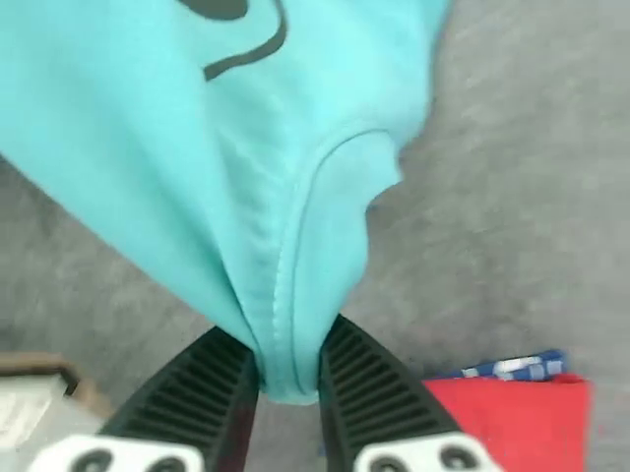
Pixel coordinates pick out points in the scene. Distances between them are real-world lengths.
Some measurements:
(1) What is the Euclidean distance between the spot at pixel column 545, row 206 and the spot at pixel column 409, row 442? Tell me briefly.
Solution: That's roughly 10.4in.
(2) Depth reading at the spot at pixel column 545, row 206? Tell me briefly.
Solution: It's roughly 11.6in from the lens.
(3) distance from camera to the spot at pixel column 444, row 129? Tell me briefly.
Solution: About 10.5in.
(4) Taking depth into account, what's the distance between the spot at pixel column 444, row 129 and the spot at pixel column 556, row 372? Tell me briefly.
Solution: Around 7.3in.
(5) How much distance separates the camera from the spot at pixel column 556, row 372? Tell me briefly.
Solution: About 12.2in from the camera.
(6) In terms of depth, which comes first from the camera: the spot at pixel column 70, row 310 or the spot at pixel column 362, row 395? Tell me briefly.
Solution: The spot at pixel column 362, row 395 is closer.
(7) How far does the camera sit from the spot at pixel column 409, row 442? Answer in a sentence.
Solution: The camera is 3.0in from the spot at pixel column 409, row 442.
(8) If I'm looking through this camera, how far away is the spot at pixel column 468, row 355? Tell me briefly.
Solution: Its depth is about 12.3in.
